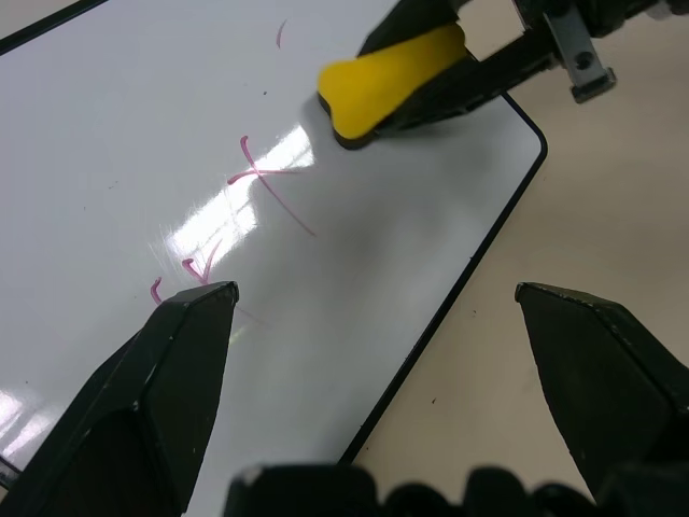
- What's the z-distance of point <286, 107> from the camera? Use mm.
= 193
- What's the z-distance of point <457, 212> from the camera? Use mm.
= 211
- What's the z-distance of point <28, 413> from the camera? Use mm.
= 132
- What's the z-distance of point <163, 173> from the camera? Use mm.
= 165
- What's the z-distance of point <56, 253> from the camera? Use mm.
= 145
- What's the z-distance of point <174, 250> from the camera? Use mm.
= 160
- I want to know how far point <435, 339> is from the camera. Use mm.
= 194
